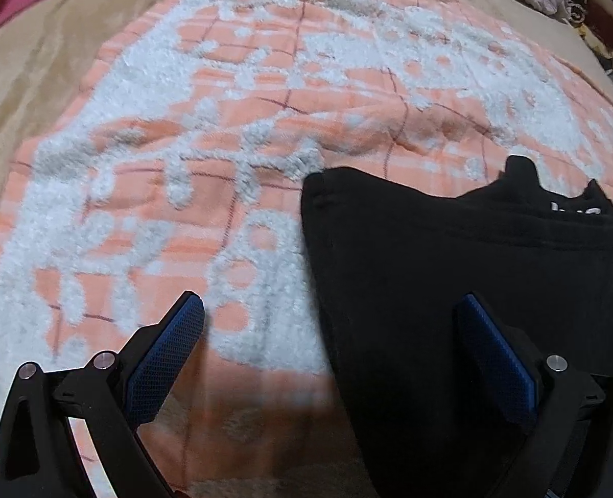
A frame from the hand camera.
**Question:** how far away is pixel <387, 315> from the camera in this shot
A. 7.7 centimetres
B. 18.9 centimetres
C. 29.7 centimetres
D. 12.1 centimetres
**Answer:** D

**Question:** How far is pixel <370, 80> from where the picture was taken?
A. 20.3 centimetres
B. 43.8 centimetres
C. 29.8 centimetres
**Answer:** A

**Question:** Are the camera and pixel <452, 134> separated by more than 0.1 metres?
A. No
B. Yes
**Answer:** B

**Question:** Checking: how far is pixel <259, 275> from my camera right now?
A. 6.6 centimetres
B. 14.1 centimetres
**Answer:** B

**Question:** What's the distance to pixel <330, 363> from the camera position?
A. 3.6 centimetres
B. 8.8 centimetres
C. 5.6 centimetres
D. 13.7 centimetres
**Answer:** D

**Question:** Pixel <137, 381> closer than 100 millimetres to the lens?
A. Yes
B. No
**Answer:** A

